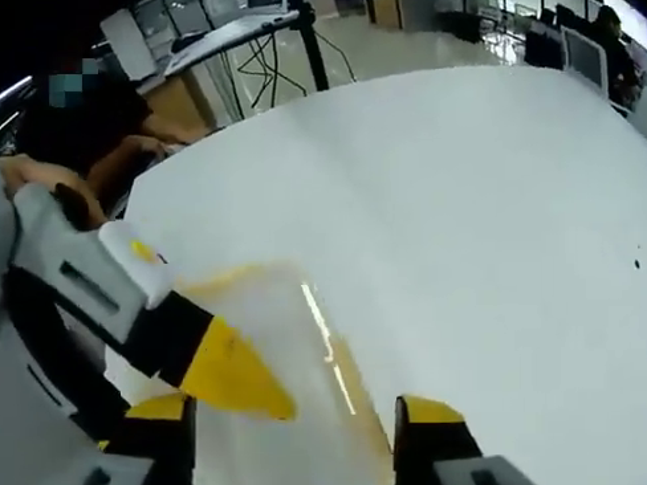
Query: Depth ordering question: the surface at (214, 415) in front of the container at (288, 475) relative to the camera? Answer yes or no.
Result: No.
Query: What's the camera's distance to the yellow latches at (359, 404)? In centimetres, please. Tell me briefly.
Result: Measured from the camera, the yellow latches at (359, 404) is 16.2 centimetres away.
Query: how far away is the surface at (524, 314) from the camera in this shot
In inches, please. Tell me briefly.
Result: The surface at (524, 314) is at a depth of 6.9 inches.
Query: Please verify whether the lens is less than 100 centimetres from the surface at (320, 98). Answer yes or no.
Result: Yes.
